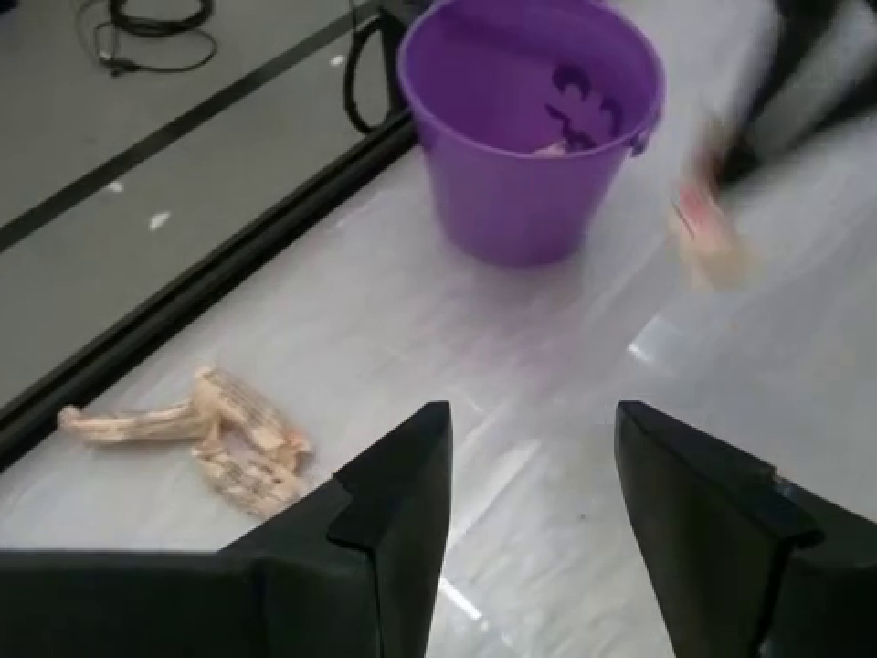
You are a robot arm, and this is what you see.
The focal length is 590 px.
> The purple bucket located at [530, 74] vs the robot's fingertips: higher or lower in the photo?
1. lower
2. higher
2. higher
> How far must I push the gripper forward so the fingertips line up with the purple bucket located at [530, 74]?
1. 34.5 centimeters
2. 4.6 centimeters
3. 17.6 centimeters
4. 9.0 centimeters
1. 34.5 centimeters
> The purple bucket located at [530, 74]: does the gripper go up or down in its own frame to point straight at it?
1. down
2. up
2. up
